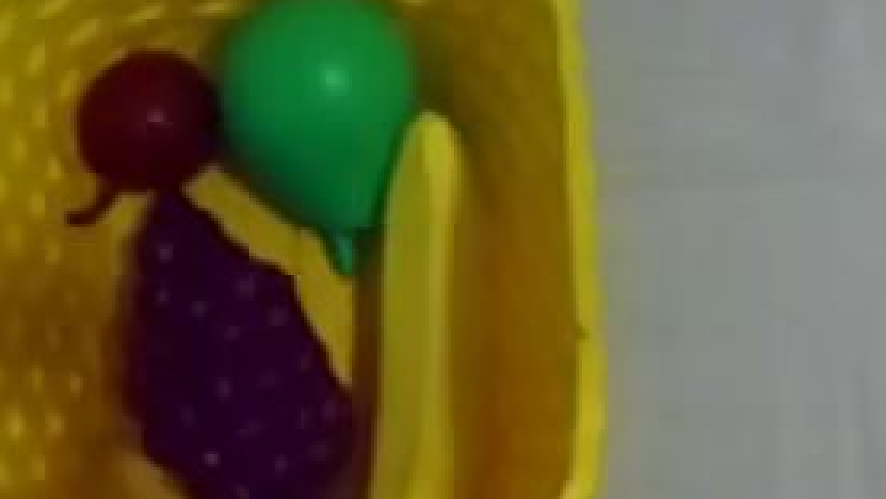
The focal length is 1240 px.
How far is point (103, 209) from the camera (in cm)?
44.1
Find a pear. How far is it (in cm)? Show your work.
Location: (318, 94)
Edges: (219, 88), (401, 148)
Span in pixels = √((401 - 219)² + (148 - 88)²) = 192 px
Actual span ≈ 6.4 cm
Depth = focal length × actual span / span in pixels = 1240 × 6.4 / 192 = 41.3 cm
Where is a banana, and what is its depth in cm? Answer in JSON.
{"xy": [417, 347], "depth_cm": 37.8}
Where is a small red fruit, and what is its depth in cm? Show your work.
Location: (148, 116)
Edges: (79, 135), (216, 147)
Span in pixels = √((216 - 79)² + (147 - 135)²) = 138 px
Actual span ≈ 4.9 cm
Depth = focal length × actual span / span in pixels = 1240 × 4.9 / 138 = 44.0 cm
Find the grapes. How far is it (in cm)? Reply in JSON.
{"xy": [235, 375], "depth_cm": 39.0}
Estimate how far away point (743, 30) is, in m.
0.455
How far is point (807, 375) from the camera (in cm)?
42.3
